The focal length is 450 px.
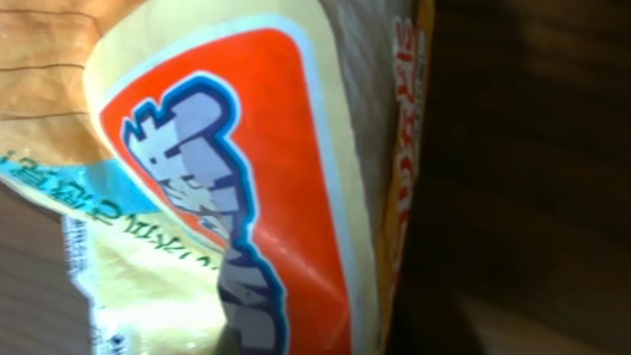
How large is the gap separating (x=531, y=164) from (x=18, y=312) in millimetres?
149

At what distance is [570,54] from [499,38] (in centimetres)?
1.6

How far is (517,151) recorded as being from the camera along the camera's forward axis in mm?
104

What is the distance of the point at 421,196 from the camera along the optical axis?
0.11m

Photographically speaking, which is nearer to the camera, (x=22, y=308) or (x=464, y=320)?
(x=464, y=320)

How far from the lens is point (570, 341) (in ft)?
0.35

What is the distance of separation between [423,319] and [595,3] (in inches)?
3.23

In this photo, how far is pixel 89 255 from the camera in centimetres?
12.1

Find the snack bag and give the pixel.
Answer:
(210,169)

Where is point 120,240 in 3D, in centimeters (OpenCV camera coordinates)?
(-5.2, 1.6, 11.8)

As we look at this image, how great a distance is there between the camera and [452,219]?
0.11 meters

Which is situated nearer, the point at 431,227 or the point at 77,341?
the point at 431,227

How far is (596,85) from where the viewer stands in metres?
0.10

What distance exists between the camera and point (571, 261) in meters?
0.10

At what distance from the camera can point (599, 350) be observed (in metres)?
0.11

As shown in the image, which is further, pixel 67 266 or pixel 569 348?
pixel 67 266

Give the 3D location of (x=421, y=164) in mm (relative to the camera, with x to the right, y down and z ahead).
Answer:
(25, -3, 108)

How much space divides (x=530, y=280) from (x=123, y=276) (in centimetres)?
10.2
